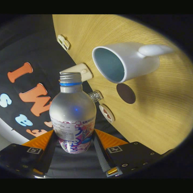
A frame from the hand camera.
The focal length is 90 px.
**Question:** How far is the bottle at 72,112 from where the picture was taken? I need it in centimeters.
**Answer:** Its depth is about 9.1 centimeters.

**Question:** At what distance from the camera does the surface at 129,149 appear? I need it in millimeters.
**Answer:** Estimated at 72 millimeters.

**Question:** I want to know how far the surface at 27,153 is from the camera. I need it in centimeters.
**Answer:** About 4.5 centimeters.

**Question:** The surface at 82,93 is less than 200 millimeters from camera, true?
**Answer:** yes

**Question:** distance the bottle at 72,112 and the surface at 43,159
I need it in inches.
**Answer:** Roughly 2.7 inches in a straight line.

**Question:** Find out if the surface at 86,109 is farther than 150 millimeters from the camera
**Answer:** no

